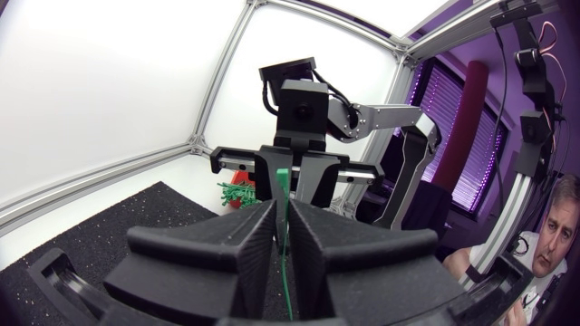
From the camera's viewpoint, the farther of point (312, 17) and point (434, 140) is point (312, 17).
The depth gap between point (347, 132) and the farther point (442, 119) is 200.8 centimeters.
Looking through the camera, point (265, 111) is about 84.0 centimeters away.
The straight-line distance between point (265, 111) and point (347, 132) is 59.3 centimeters.
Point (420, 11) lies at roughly 42.6 centimeters from the camera.
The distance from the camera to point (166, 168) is 62.0 centimeters.
